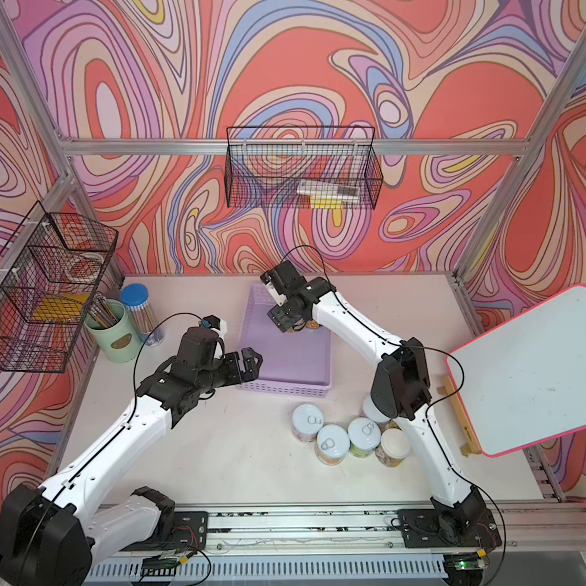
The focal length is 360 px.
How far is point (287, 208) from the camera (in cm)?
108.1
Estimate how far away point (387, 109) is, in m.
0.872
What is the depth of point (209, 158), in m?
0.954
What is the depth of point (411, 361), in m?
0.647
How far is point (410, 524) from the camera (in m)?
0.753
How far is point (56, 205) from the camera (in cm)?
86.3
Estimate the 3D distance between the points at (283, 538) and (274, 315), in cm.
48.5
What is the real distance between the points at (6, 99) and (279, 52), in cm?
58.7
